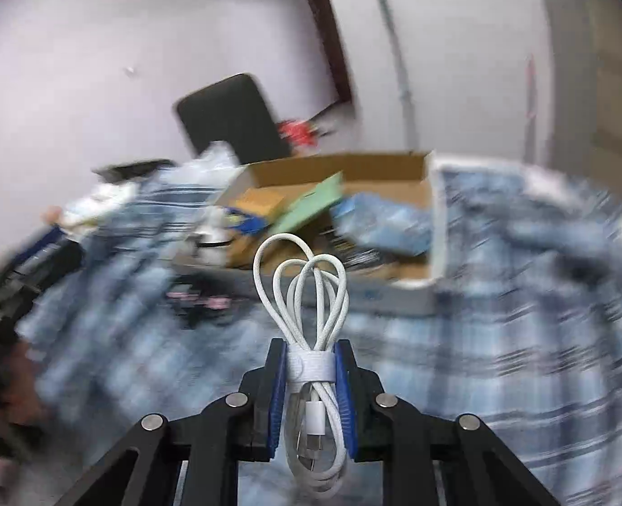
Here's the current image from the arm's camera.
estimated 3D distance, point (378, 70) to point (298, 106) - 2148 millimetres.
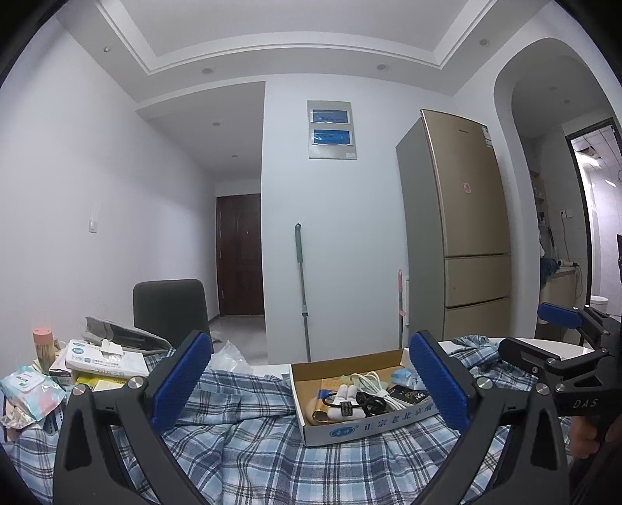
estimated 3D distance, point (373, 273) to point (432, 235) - 475 millimetres.
